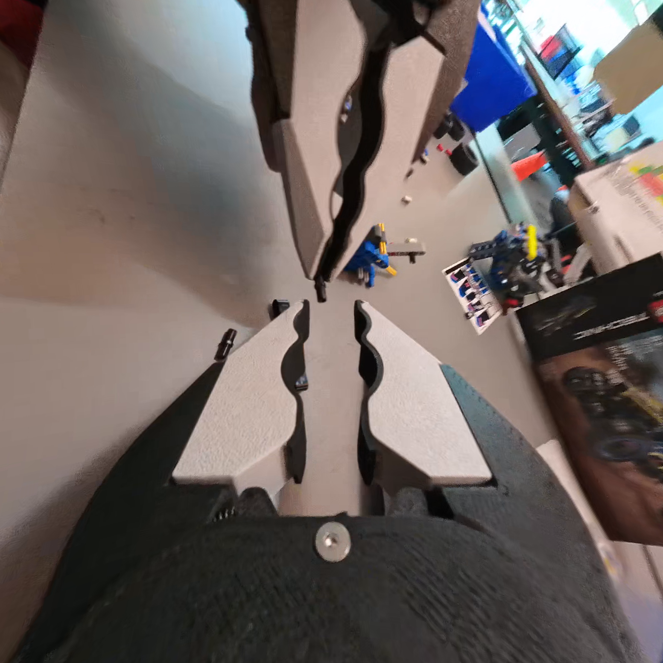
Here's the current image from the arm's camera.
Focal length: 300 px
Looking through the camera, the blue-and-yellow subassembly at (370, 258) is about 0.215 m away.
Along the camera's viewing axis, point (48, 235) is 0.129 m out.
Point (46, 146) appears at a camera distance of 0.140 m.
The depth offset of point (610, 266) relative to point (655, 535) is 0.093 m.
The distance between the lens and point (468, 76) is 0.501 m.
The z-distance from the camera to point (616, 320) is 0.306 m.
The distance from the camera to point (336, 450) comes out to 0.173 m.
From point (468, 76) to the blue-and-yellow subassembly at (370, 258) it is 0.511 m.
